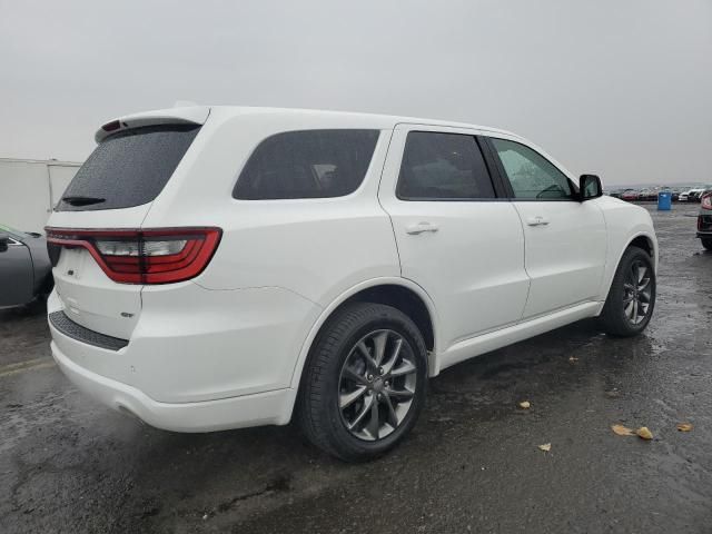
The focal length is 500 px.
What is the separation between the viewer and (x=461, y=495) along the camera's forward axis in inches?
89.0

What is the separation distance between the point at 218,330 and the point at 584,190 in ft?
10.0

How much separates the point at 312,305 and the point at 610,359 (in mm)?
2846

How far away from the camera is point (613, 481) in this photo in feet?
7.63

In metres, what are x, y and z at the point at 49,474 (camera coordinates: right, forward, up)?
(-1.59, 2.57, -1.08)

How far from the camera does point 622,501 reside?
7.15 ft

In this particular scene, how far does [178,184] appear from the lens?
204cm

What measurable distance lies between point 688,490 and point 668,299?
4.42 meters

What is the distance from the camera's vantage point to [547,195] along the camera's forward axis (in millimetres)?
3650

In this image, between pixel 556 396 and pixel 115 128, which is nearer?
pixel 115 128

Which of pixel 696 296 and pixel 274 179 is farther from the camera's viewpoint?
pixel 696 296

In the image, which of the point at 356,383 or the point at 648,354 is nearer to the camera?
the point at 356,383

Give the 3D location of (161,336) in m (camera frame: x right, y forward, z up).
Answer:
(-0.76, 1.95, -0.27)

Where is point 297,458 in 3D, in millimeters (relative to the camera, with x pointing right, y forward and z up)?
(-308, 2613, -1012)

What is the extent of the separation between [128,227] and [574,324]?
4356 mm

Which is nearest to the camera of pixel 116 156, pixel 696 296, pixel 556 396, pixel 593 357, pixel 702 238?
pixel 116 156

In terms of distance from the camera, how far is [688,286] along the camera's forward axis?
6.79m

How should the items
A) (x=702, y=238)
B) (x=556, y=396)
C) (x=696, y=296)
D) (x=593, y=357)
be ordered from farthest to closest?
(x=702, y=238) → (x=696, y=296) → (x=593, y=357) → (x=556, y=396)

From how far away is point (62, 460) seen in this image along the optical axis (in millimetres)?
2715

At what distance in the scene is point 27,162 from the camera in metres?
12.0

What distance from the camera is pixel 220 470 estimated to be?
2.55 metres

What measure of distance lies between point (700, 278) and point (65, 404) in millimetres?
8164

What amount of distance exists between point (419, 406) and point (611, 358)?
2069 millimetres
